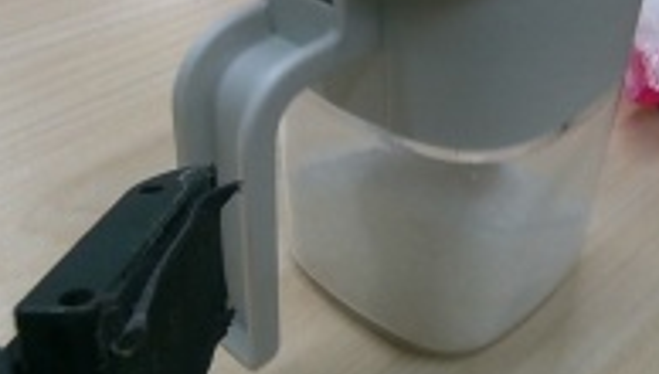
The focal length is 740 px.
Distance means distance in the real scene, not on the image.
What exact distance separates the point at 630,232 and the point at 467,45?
11.8 centimetres

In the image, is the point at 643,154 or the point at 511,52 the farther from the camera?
the point at 643,154

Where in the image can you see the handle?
(236,175)

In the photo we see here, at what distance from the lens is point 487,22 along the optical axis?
4.94 inches

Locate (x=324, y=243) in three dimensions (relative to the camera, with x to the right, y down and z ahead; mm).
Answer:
(-1, 14, 189)

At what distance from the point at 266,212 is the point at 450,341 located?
69 millimetres

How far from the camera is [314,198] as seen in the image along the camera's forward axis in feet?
0.604

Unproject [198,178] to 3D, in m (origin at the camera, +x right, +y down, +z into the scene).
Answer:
(-0.016, -0.001, 0.097)

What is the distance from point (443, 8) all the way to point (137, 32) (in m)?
0.229

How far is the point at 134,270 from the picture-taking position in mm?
77

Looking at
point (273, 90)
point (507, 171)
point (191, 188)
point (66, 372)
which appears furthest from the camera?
point (507, 171)

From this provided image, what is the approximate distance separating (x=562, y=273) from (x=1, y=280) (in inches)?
6.09

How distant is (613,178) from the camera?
0.238 meters

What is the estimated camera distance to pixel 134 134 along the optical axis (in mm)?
267

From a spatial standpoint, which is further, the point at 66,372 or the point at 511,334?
the point at 511,334

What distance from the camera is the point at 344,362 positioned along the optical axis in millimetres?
187

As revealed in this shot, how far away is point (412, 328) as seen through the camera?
0.182 m

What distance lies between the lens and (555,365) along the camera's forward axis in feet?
0.600
